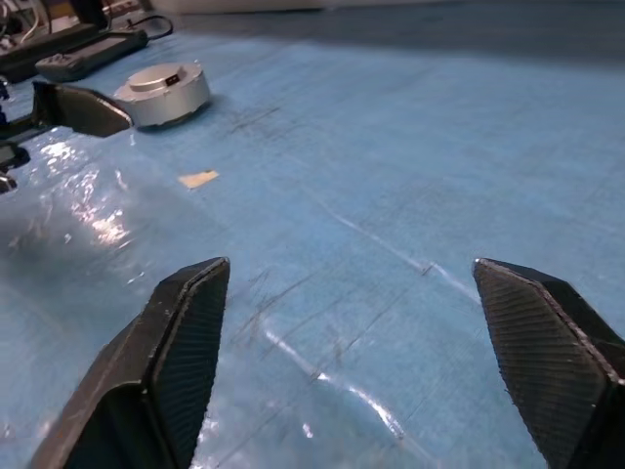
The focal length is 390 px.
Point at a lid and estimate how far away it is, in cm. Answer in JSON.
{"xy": [155, 80], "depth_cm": 36.8}
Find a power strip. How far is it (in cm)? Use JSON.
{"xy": [88, 58], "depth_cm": 68.1}
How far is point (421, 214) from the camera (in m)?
0.205
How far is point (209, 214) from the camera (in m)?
0.247
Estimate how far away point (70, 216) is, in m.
0.284
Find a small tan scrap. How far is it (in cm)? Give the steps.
Pixel: (198, 178)
Edge pixels: (181, 183), (217, 176)
Apparent size = sqrt((217 - 181)**2 + (183 - 176)**2) = 37 px
True size ~ 2.8 cm
Depth = focal length * true size / apparent size = 390 * 2.8 / 37 = 29.5 cm
